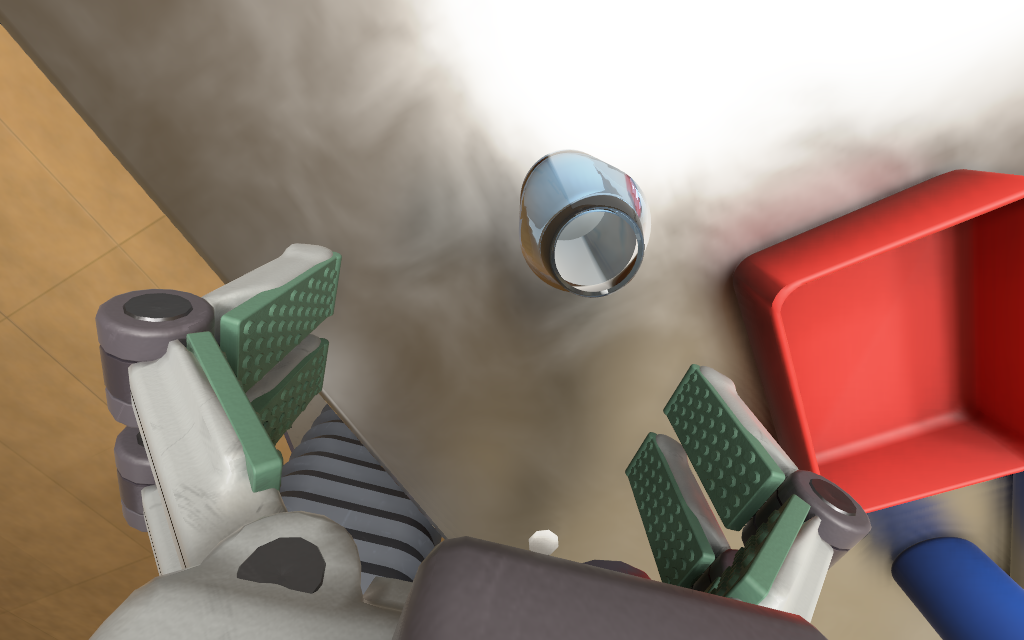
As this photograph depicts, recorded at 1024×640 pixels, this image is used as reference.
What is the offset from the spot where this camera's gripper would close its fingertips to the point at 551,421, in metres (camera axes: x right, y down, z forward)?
(0.024, 0.034, 0.075)

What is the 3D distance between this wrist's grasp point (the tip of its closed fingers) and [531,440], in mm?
94

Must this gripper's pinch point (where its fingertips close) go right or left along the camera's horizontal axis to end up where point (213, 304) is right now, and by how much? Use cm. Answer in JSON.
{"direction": "left", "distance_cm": 5.5}

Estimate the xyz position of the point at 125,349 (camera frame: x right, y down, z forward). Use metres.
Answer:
(-0.063, 0.005, 0.066)

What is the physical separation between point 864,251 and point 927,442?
13.2cm

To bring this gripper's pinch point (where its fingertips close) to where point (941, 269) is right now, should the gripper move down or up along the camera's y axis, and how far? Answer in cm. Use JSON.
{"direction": "up", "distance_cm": 3.9}

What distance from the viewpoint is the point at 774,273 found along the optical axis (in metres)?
0.147

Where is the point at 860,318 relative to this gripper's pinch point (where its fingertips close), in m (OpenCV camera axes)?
(0.156, -0.019, 0.042)

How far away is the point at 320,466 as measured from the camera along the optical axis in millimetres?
697

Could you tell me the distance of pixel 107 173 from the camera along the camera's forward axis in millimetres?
1034

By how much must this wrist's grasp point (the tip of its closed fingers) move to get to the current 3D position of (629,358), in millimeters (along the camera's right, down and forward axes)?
(59, 0, 57)

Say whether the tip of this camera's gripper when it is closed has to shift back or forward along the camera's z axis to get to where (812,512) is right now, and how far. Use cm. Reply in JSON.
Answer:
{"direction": "back", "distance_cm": 5.1}

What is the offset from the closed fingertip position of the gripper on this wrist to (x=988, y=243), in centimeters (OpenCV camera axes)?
(18.3, -4.7, 1.8)

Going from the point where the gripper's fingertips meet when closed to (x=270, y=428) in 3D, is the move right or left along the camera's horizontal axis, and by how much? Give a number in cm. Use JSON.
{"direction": "left", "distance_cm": 6.0}

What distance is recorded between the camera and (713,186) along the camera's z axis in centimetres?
15.7

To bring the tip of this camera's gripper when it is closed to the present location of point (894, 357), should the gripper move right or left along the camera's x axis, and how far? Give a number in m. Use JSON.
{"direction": "right", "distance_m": 0.178}

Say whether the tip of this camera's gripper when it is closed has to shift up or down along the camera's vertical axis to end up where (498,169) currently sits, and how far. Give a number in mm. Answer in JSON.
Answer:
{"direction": "up", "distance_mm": 77}

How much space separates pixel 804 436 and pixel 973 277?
0.093 m

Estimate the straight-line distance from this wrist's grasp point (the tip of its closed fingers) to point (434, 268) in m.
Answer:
0.065

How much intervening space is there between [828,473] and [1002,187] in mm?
141
